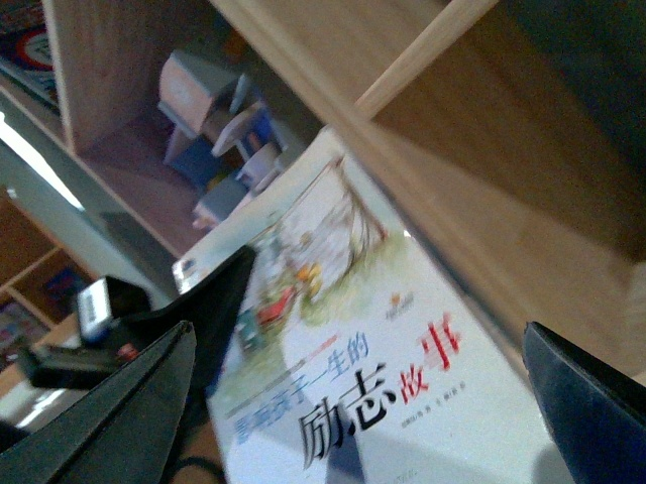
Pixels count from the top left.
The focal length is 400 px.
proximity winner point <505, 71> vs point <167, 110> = point <505, 71>
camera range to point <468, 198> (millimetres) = 334
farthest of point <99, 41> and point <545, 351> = point <99, 41>
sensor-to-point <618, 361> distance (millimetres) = 363
